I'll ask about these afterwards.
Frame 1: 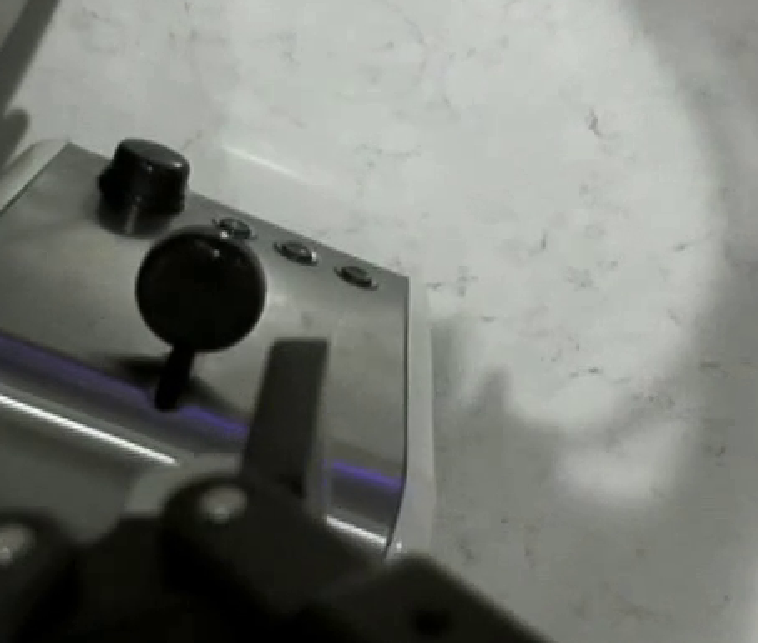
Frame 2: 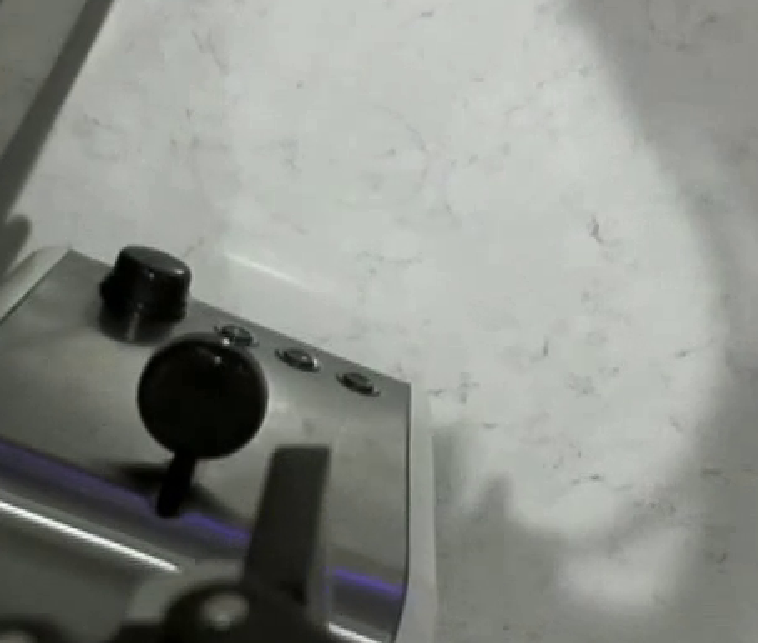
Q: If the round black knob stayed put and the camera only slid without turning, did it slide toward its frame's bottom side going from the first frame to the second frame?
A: no
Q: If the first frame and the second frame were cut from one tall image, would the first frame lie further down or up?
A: down
